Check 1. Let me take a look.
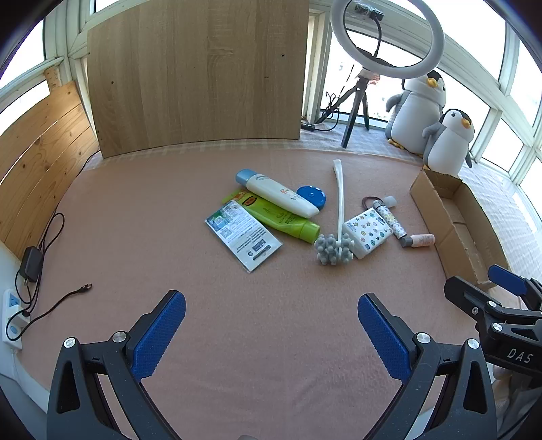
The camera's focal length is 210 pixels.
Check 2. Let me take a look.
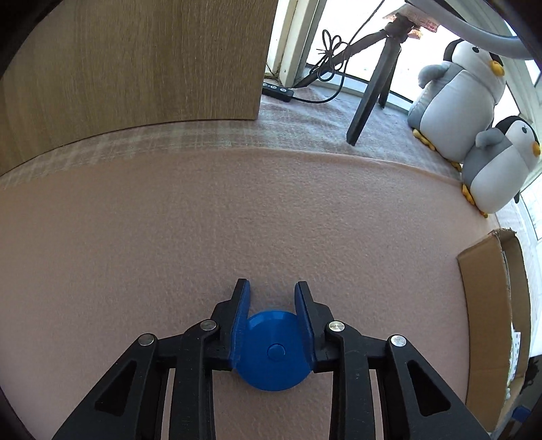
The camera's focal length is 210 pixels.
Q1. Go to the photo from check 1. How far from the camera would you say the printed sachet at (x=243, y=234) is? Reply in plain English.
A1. 0.280 m from the camera.

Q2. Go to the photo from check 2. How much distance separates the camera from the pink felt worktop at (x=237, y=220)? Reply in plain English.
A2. 0.146 m or so.

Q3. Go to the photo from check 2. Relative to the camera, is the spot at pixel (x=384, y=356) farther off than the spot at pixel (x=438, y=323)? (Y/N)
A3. N

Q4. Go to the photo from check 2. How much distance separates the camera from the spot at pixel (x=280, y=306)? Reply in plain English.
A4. About 0.126 m.

